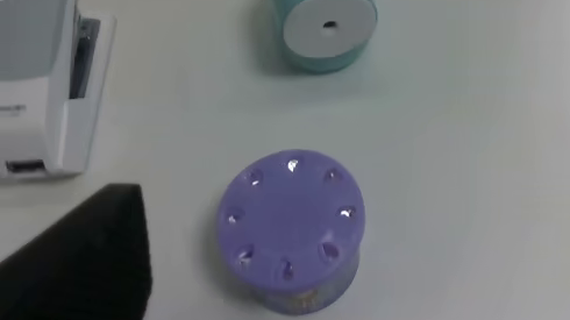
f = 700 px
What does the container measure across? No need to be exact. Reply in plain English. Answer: Edge to edge, the container spans 7 cm.
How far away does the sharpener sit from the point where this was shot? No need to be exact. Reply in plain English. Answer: Measured from the camera, the sharpener is 42 cm away.
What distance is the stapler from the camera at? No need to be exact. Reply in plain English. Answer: The stapler appears at a camera distance of 41 cm.
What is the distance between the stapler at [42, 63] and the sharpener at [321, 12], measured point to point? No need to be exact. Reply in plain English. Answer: The vector from the stapler to the sharpener has a length of 16 cm.
